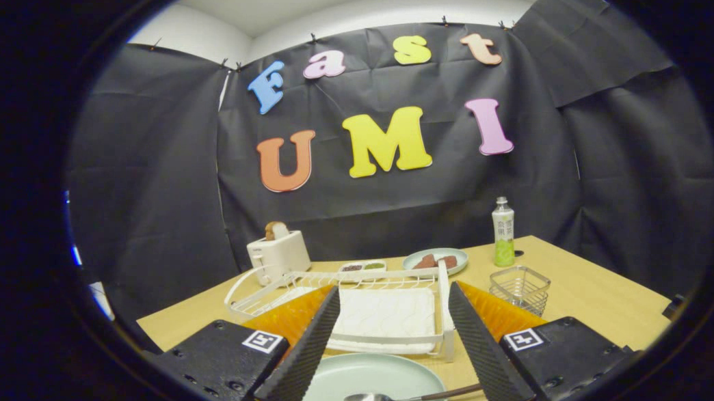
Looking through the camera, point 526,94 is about 27.6 in away.
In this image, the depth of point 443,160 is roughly 32.4 in.
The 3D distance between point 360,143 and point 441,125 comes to 13.9 in.
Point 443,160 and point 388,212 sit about 13.0 in from each other.
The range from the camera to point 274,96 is 38.9 in.
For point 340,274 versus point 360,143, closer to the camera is point 340,274.
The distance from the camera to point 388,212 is 34.2 in.
